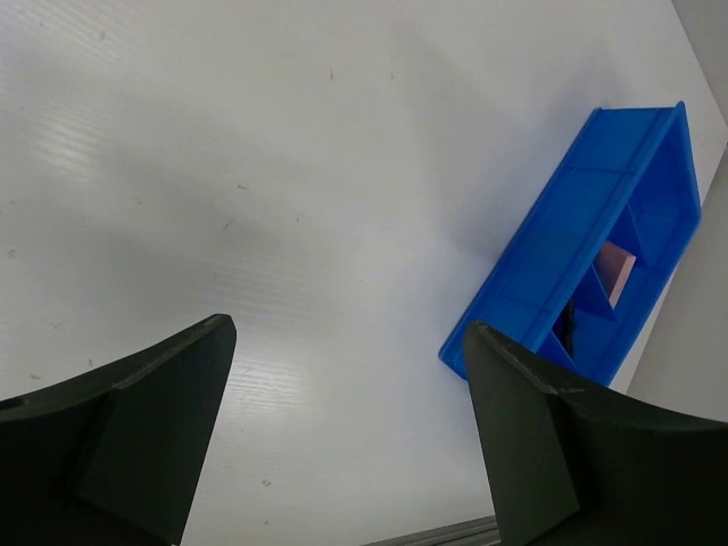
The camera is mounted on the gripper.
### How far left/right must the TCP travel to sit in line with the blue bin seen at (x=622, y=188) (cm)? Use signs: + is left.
-24.7

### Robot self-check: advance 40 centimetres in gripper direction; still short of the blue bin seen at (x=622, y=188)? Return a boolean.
False

